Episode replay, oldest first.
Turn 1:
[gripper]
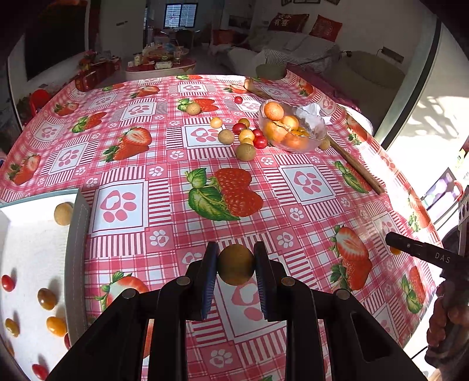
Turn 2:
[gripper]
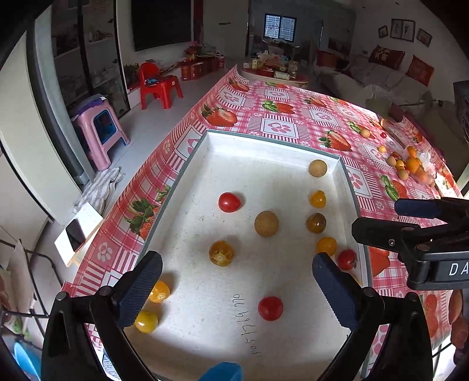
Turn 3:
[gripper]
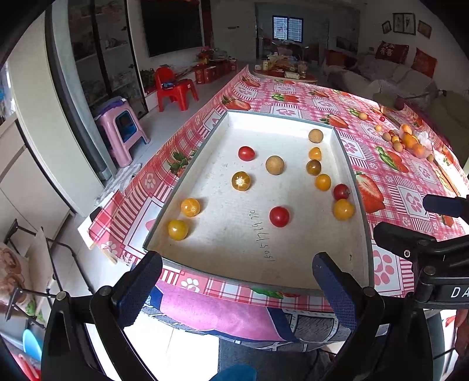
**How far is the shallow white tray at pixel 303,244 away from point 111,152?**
I'd say 1.416m.

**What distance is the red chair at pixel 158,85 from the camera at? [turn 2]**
Roughly 1.462m from the viewpoint.

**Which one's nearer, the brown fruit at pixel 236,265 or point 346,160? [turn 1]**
Looks like the brown fruit at pixel 236,265.

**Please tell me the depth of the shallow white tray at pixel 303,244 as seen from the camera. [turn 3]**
That's 0.175m.

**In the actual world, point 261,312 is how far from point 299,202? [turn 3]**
0.133m or so.

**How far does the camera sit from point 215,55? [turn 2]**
Its depth is about 2.822m.

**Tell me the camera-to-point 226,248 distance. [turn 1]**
Maybe 0.112m.

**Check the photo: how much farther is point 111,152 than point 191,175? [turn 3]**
About 0.868m.

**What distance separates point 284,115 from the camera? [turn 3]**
I'd say 0.383m.

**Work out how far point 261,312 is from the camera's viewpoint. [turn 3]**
Point 261,312 sits about 0.134m away.

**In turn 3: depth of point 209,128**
Looks like 0.316m.

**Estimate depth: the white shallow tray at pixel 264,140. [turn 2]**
0.249m, roughly.

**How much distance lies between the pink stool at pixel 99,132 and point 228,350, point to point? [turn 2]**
approx 1.401m

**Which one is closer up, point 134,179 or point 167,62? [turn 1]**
I'd say point 134,179.

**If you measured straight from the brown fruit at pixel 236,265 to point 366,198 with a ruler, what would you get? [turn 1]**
approx 0.277m

